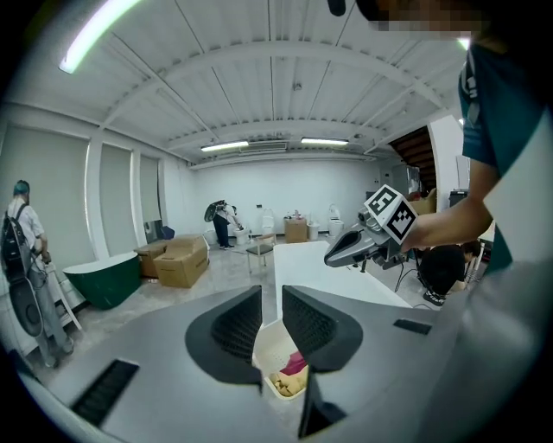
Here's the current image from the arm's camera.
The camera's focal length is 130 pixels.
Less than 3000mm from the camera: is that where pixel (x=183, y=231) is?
no

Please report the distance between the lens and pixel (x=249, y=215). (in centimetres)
roughly 443.3cm

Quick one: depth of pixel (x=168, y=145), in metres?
roughly 2.547m

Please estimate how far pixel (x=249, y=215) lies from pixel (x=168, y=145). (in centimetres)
roughly 318.6cm

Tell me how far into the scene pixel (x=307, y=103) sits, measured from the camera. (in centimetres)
roughly 191.9cm

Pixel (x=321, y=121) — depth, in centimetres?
roughly 247.6cm

